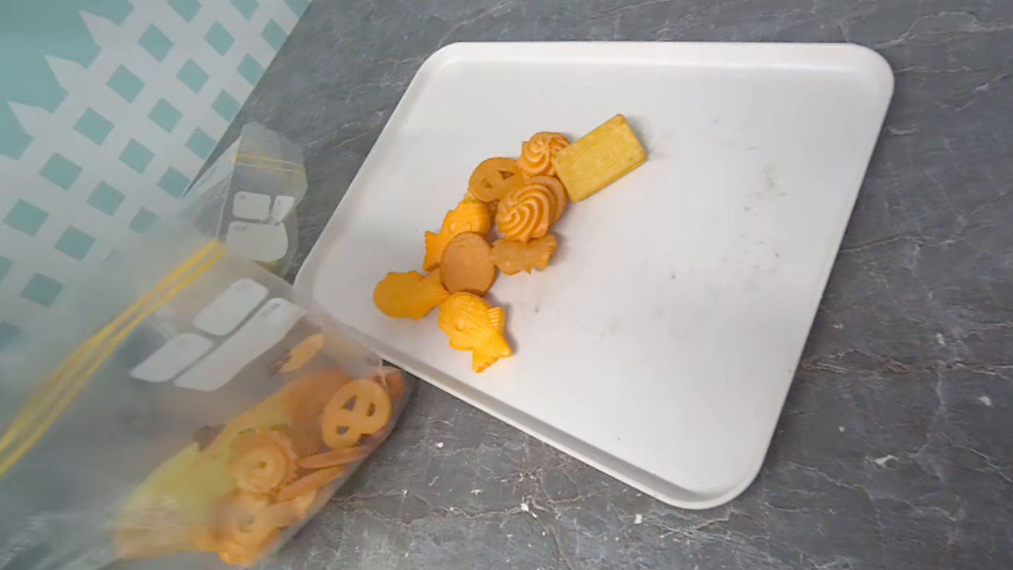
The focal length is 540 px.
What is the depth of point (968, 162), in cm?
27.9
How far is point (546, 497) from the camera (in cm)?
30.4
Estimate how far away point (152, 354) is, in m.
0.22
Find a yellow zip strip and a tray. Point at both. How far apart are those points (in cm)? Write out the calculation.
Yellow zip strip: at (36, 408), depth ≈ 19.2 cm
Tray: at (666, 315), depth ≈ 31.5 cm
Offset in the image plane ≈ 25.7 cm
Depth offset = 31.5 - 19.2 = 12.3 cm
Distance = sqrt(offset in the image plane^2 + depth offset^2) = sqrt(25.7^2 + 12.3^2) = 28.5 cm
